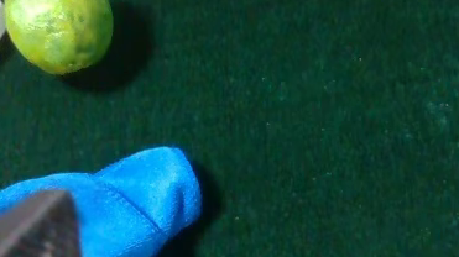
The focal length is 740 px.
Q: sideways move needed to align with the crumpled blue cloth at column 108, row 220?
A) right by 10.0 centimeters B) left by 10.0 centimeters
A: B
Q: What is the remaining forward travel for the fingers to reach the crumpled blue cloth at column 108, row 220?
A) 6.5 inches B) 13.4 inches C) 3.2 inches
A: A
